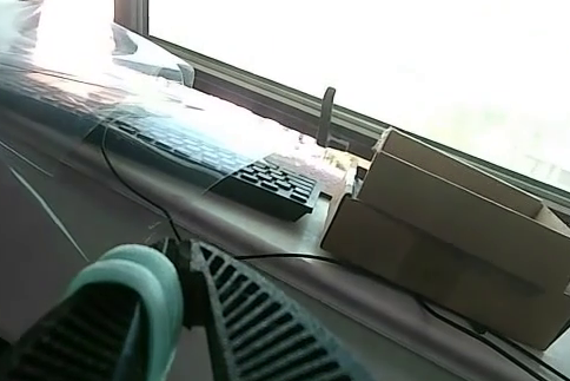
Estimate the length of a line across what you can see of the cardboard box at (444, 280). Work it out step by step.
Real size ≈ 5.4 cm
Opposite edges: (435, 301), (459, 249)
Size in pixels = √((459 - 435)² + (301 - 249)²) = 57 px
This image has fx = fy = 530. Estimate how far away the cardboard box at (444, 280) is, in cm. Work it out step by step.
Depth = focal length · real size / size in pixels = 530 · 5.4 / 57 = 50.2 cm
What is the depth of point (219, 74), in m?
1.10
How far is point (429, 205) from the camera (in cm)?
47.9
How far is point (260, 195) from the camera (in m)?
0.59
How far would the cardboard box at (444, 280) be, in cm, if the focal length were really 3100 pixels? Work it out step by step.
Depth = focal length · real size / size in pixels = 3100 · 5.4 / 57 = 293.7 cm
